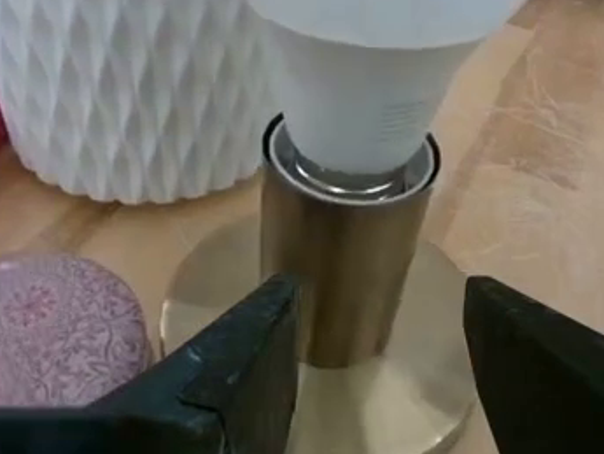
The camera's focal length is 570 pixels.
Operator: Depth to the brass socket at (345, 255), please. [m] Number only.
Robot: 0.122
Operator: Pixel (375, 402) vs pixel (428, 86): is the first one farther from the camera?
Robot: yes
Operator: please estimate depth for pixel (400, 409)
[m] Number only.
Robot: 0.152
Operator: Which one is closer up, pixel (342, 255) or pixel (223, 281)?
Robot: pixel (342, 255)
Operator: Give me the direct distance from pixel (408, 242) to the brass socket at (345, 255). [m] Number only.
Robot: 0.016
